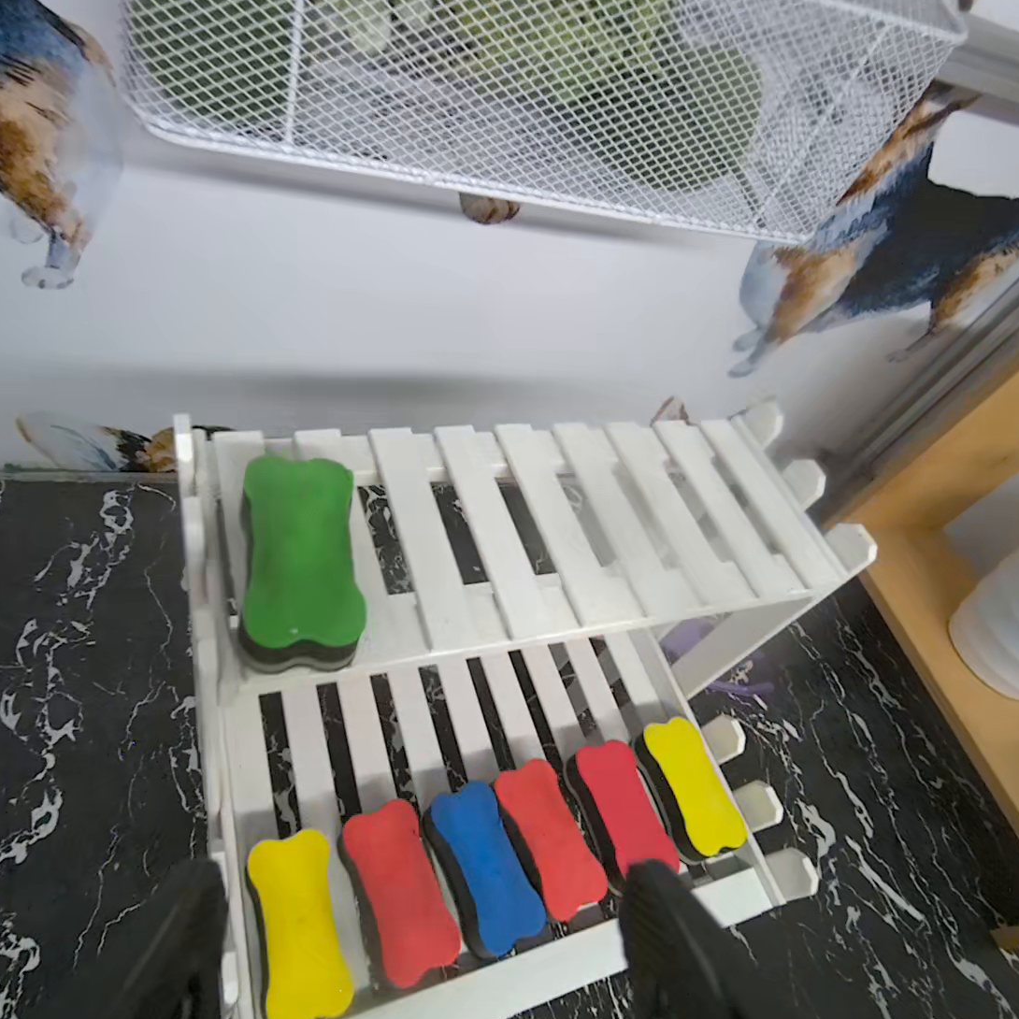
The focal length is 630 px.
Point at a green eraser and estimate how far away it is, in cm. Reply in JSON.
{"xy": [300, 604], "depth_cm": 19.0}
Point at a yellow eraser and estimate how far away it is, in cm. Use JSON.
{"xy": [288, 865], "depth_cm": 28.5}
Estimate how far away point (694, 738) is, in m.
0.38
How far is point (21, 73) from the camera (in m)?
0.34
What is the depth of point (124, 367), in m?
0.50
